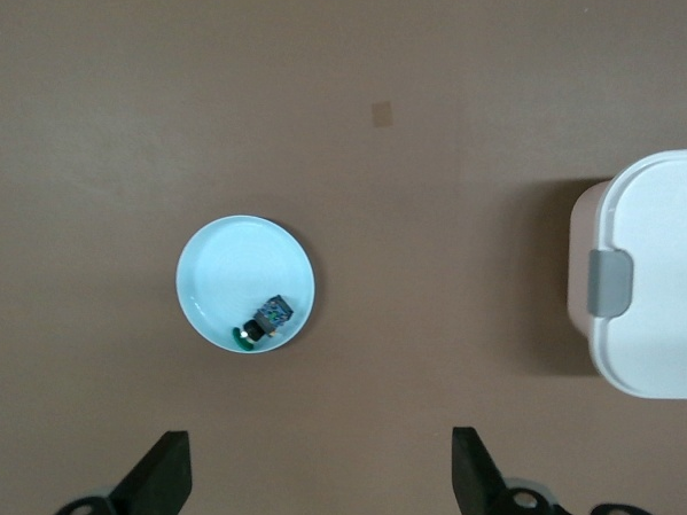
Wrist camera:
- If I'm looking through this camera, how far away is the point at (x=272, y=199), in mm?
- ~585 mm
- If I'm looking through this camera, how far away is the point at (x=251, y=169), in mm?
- ~583 mm
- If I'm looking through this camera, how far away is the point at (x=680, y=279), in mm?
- ~409 mm
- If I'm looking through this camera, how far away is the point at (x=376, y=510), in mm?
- ~634 mm
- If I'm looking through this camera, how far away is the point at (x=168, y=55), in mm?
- ~573 mm
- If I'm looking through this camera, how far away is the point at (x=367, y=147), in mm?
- ~567 mm
